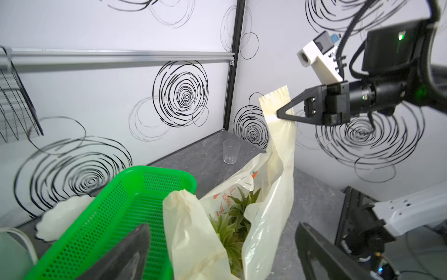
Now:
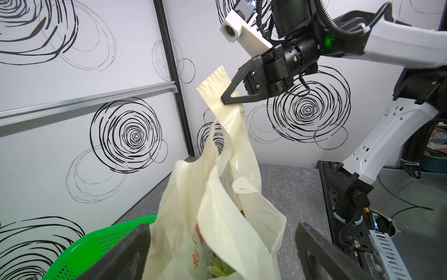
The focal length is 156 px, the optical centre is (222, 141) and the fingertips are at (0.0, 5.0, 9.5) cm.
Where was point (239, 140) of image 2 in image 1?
[283, 152]
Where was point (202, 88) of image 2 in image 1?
[263, 99]
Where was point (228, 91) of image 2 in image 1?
[285, 108]
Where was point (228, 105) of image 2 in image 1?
[281, 119]
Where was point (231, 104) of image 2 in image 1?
[284, 119]
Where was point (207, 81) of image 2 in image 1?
[269, 95]
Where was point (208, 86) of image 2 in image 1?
[269, 99]
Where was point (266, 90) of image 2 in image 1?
[320, 118]
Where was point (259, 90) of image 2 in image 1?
[314, 115]
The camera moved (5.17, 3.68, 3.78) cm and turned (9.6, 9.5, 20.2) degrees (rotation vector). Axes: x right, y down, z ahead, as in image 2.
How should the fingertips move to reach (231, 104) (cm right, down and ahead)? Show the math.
Same point in image 1: (284, 119)
Lens distortion: small, but non-square pixels can throw off triangulation
Estimated depth: about 27.3 cm
Right of the camera: about 1.6 cm
Down from the camera: about -6.0 cm
Offset = (right, down, depth) - fingertips = (1.6, -6.0, 27.3) - (0.0, 5.0, 9.5) = (1.6, -11.0, 17.8) cm
Would closing now pinch that exact spot? no
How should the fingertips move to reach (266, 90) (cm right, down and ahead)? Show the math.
Same point in image 1: (320, 118)
Lens distortion: small, but non-square pixels can throw off triangulation
Estimated depth: about 26.7 cm
Right of the camera: about 7.5 cm
Down from the camera: about -8.1 cm
Offset = (right, down, depth) - fingertips = (7.5, -8.1, 26.7) - (0.0, 5.0, 9.5) = (7.5, -13.1, 17.2) cm
Would closing now pinch that exact spot? no
